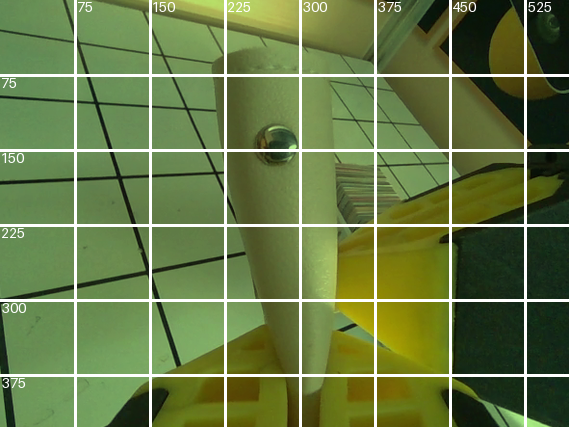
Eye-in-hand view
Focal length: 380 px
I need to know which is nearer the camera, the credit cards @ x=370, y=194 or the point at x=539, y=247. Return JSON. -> {"estimate": "point at x=539, y=247"}
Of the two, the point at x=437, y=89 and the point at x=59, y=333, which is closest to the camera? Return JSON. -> {"estimate": "point at x=59, y=333"}
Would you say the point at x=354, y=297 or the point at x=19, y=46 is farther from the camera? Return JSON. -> {"estimate": "point at x=19, y=46"}
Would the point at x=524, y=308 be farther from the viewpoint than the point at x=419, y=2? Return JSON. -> {"estimate": false}
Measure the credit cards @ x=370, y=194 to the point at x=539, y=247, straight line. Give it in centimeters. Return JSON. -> {"estimate_cm": 34.4}
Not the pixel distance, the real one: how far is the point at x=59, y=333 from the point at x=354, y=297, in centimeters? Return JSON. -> {"estimate_cm": 23.5}
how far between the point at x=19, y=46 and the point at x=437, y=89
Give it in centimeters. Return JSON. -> {"estimate_cm": 70.6}
